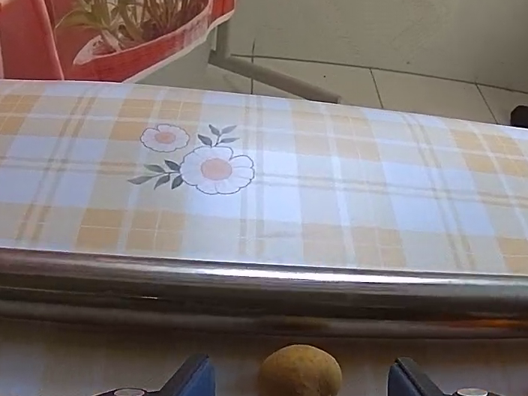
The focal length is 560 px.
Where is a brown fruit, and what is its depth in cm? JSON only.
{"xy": [298, 376], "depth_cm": 19.0}
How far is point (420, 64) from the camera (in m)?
1.36
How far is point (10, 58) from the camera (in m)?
0.60
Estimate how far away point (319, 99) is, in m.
1.22
